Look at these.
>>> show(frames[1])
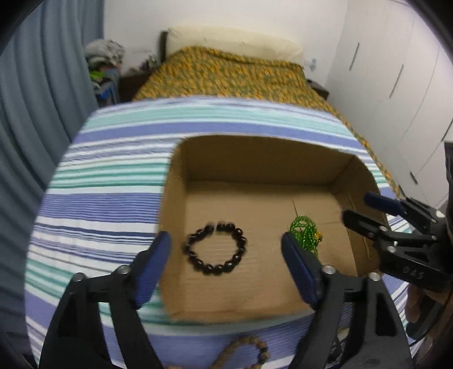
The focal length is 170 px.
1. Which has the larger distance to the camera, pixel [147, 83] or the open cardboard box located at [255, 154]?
Pixel [147, 83]
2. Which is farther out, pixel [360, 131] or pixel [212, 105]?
Pixel [360, 131]
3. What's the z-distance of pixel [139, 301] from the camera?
2.3 inches
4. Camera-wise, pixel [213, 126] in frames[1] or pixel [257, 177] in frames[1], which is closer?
Pixel [257, 177] in frames[1]
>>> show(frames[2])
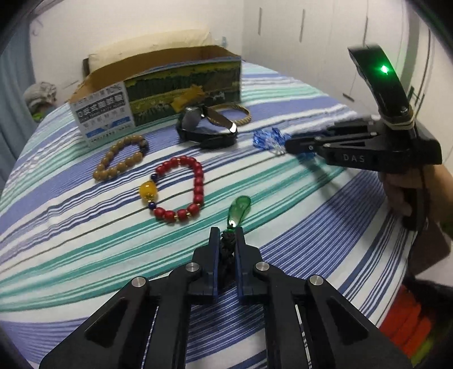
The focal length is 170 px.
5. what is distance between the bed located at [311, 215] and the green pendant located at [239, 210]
2.6 inches
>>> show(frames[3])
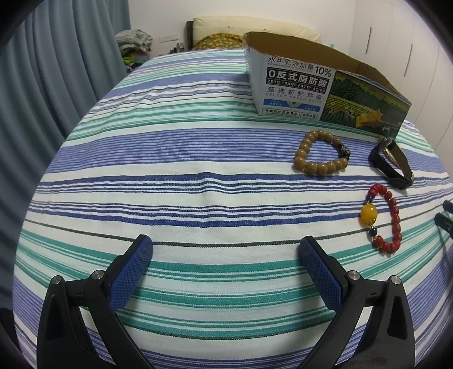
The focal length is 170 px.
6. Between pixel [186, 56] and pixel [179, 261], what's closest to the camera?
Pixel [179, 261]
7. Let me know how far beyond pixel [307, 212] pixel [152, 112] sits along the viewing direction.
3.5 inches
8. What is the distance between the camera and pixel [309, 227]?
4.5 inches
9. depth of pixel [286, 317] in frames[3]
3.1 inches
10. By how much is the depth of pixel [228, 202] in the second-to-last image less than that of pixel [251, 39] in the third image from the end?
49.6 inches
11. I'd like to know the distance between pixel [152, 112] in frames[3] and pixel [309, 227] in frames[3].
9.1 inches
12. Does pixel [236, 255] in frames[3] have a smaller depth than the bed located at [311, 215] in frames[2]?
Yep
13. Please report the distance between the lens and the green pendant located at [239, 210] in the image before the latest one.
5.5 inches
